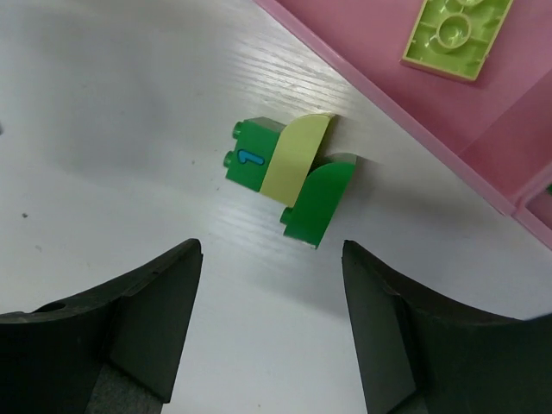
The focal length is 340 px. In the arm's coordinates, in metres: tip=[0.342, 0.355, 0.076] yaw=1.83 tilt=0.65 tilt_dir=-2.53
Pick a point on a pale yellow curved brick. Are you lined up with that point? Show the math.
Pale yellow curved brick: at (297, 155)
Where the gripper would land, going straight down: (284, 230)
Offset right in the picture ≈ 0.007 m
Offset up in the picture ≈ 0.038 m
Picture right, in the arm's axes = (cos(yaw), sin(yaw)) = (cos(1.83), sin(1.83)) = (-0.256, 0.967)
Picture up, in the arm's axes = (-sin(yaw), cos(yaw)) = (-0.967, -0.256)
Move = offset right · picture right + offset up · picture up = 0.007 · (-0.256, 0.967) + 0.038 · (-0.967, -0.256) = (-0.039, -0.003) m
Target = tip + move = (0.342, 0.355) + (-0.039, -0.003) = (0.303, 0.352) m
Length of the move = √((-0.039)² + (-0.003)²) = 0.039 m
Lined up (within 0.02 m)? 0.039 ≥ 0.02, so no
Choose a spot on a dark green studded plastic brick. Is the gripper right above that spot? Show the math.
Dark green studded plastic brick: at (243, 155)
Where the gripper would land, going straight down: (284, 230)
Offset right in the picture ≈ -0.020 m
Offset up in the picture ≈ 0.037 m
Picture right, in the arm's axes = (cos(yaw), sin(yaw)) = (cos(1.83), sin(1.83)) = (-0.256, 0.967)
Picture up, in the arm's axes = (-sin(yaw), cos(yaw)) = (-0.967, -0.256)
Move = offset right · picture right + offset up · picture up = -0.020 · (-0.256, 0.967) + 0.037 · (-0.967, -0.256) = (-0.031, -0.029) m
Target = tip + move = (0.342, 0.355) + (-0.031, -0.029) = (0.311, 0.326) m
Length of the move = √((-0.031)² + (-0.029)²) = 0.042 m
Lined up (within 0.02 m)? 0.042 ≥ 0.02, so no
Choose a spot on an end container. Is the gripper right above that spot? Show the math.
End container: at (414, 129)
Where the gripper would land, going straight down: (284, 230)
Offset right in the picture ≈ 0.053 m
Offset up in the picture ≈ 0.053 m
Picture right, in the arm's axes = (cos(yaw), sin(yaw)) = (cos(1.83), sin(1.83)) = (-0.256, 0.967)
Picture up, in the arm's axes = (-sin(yaw), cos(yaw)) = (-0.967, -0.256)
Move = offset right · picture right + offset up · picture up = 0.053 · (-0.256, 0.967) + 0.053 · (-0.967, -0.256) = (-0.065, 0.038) m
Target = tip + move = (0.342, 0.355) + (-0.065, 0.038) = (0.277, 0.393) m
Length of the move = √((-0.065)² + 0.038²) = 0.075 m
Lined up (within 0.02 m)? 0.075 ≥ 0.02, so no
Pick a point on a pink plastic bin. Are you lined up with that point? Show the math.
Pink plastic bin: at (517, 103)
Where the gripper would land, going straight down: (284, 230)
Offset right in the picture ≈ 0.103 m
Offset up in the picture ≈ 0.063 m
Picture right, in the arm's axes = (cos(yaw), sin(yaw)) = (cos(1.83), sin(1.83)) = (-0.256, 0.967)
Picture up, in the arm's axes = (-sin(yaw), cos(yaw)) = (-0.967, -0.256)
Move = offset right · picture right + offset up · picture up = 0.103 · (-0.256, 0.967) + 0.063 · (-0.967, -0.256) = (-0.087, 0.083) m
Target = tip + move = (0.342, 0.355) + (-0.087, 0.083) = (0.255, 0.438) m
Length of the move = √((-0.087)² + 0.083²) = 0.120 m
Lined up (within 0.02 m)? 0.120 ≥ 0.02, so no
